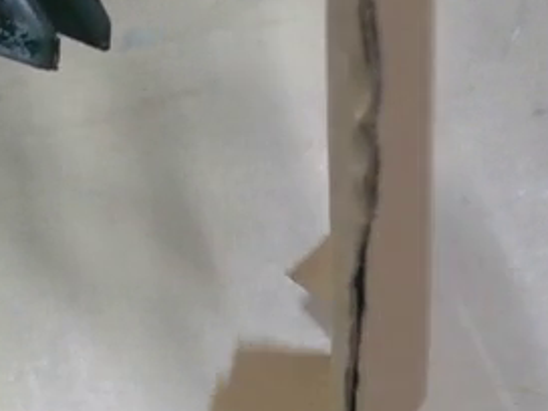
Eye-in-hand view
range point x=323, y=204 to point x=538, y=23 (m):
0.155
range point x=204, y=246 to point x=184, y=325 (m):
0.042
range point x=35, y=178 to point x=538, y=224 (m):
0.262
